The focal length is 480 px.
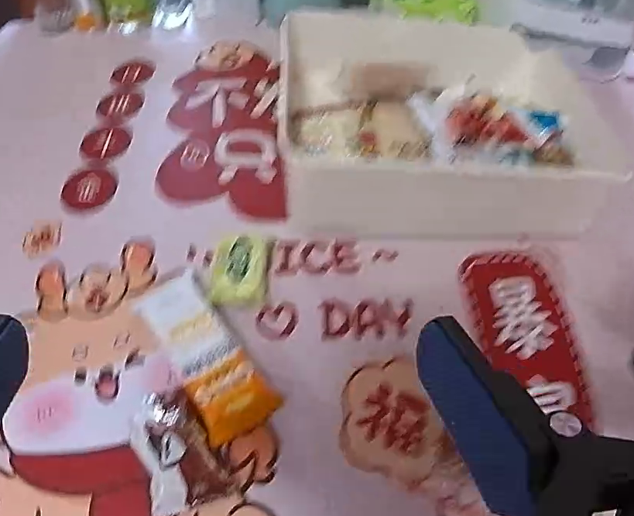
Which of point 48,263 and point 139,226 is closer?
point 48,263

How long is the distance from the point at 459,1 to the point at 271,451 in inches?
23.60

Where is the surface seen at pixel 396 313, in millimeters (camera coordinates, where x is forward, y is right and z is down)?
(352, 60, 42)

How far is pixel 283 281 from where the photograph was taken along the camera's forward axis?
36.1 cm

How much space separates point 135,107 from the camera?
0.473 meters

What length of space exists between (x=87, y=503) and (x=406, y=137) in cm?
37.0

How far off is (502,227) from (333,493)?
0.252 meters

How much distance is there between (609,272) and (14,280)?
0.524m

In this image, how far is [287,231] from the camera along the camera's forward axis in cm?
38.9

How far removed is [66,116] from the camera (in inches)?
17.97

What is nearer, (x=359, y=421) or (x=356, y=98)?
(x=359, y=421)

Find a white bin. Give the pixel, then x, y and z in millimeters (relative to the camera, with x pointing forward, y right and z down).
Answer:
(445,197), at (351, 98, -43)

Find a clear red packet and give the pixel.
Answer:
(202, 465)

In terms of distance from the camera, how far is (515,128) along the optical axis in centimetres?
37.9

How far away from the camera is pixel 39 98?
47.4cm

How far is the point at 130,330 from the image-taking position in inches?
12.61

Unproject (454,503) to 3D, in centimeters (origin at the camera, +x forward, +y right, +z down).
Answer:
(27.1, 9.5, 15.9)

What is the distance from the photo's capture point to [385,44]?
48.7 cm

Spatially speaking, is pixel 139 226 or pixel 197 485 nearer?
pixel 197 485

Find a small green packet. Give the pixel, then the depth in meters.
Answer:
[238,270], 0.344 meters
